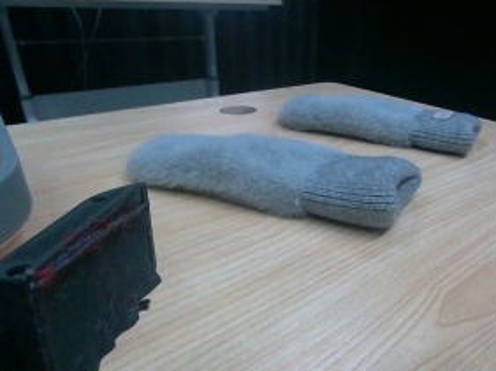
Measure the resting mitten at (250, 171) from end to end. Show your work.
Physical size: about 21.4 cm
Opposite edges: (135, 151), (409, 199)
Size in the image = sqrt((409 - 135)^2 + (199 - 151)^2) = 278 px
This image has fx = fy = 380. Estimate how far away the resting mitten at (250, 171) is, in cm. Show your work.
Distance = focal length * physical size / size in the image = 380 * 21.4 / 278 = 29.3 cm
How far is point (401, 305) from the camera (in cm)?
19.0
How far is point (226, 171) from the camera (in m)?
0.277
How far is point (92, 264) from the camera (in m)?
0.065
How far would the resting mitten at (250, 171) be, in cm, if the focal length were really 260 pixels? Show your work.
Distance = focal length * physical size / size in the image = 260 * 21.4 / 278 = 20.0 cm
